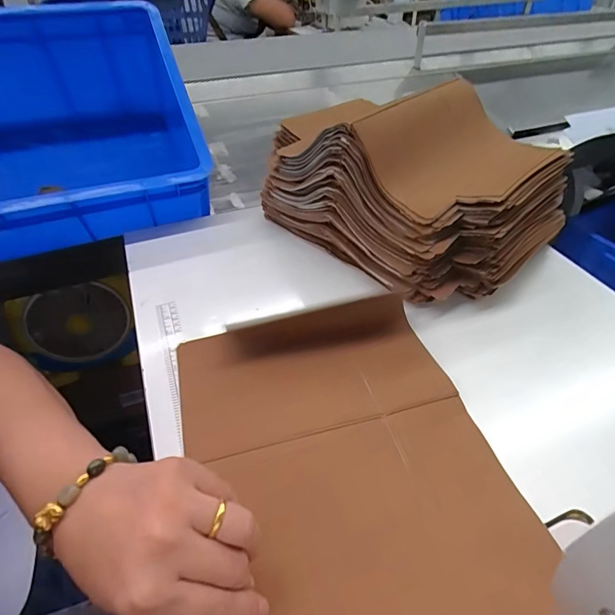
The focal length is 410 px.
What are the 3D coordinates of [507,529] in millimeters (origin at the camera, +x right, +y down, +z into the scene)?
(143, 158, 291)

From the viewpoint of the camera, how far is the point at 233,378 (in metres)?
0.386

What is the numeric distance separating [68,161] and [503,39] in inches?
40.87

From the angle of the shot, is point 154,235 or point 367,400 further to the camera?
point 154,235

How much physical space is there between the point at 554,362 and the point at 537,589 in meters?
0.211

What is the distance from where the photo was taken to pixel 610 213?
43.45 inches

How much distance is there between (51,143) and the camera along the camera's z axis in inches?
28.27

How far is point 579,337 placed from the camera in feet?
1.366

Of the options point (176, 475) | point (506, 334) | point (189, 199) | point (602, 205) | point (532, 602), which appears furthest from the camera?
point (602, 205)

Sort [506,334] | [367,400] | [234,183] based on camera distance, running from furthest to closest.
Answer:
[234,183]
[506,334]
[367,400]

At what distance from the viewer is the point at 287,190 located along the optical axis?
50.5 centimetres

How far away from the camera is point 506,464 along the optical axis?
1.137ft

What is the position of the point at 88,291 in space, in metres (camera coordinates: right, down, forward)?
(-0.399, -0.029, 0.746)

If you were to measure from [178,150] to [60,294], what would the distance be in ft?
1.115

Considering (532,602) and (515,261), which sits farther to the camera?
(515,261)

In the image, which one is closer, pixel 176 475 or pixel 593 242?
pixel 176 475

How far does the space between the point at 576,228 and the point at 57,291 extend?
47.45 inches

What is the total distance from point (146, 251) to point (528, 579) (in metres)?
0.536

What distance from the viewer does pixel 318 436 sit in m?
0.349

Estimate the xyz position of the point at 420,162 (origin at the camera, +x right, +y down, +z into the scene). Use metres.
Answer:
(0.138, -0.177, 0.500)

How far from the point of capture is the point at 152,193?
0.529 meters

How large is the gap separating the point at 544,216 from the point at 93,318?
0.769 metres

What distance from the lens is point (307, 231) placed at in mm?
523
